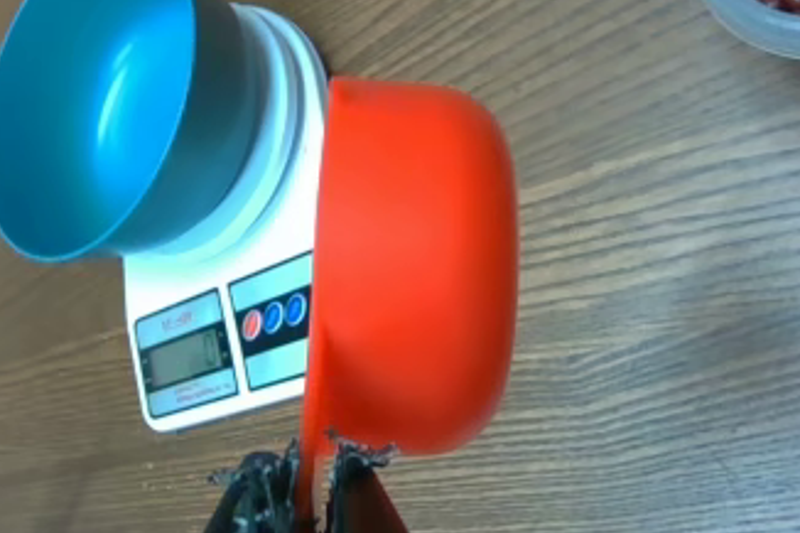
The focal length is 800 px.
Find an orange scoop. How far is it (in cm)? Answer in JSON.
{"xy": [418, 232], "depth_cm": 9.9}
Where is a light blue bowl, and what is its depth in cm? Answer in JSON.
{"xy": [123, 99], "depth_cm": 45.6}
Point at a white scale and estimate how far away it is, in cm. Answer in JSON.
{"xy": [222, 283], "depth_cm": 40.7}
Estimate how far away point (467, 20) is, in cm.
37.6
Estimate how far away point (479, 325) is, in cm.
9.9
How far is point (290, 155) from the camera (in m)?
0.391
